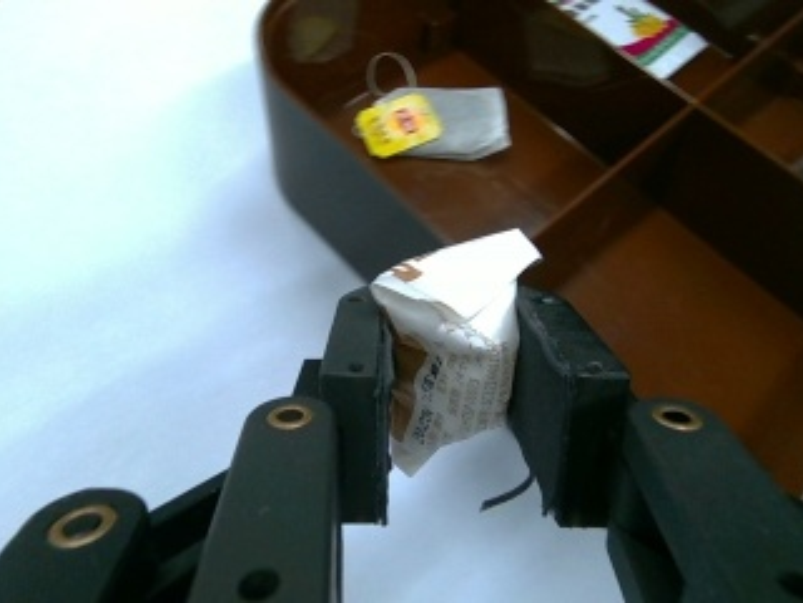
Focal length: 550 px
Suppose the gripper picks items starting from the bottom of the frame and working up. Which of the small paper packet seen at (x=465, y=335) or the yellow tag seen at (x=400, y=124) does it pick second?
the yellow tag
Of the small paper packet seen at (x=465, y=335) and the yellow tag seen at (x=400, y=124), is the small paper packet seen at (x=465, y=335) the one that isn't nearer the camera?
no
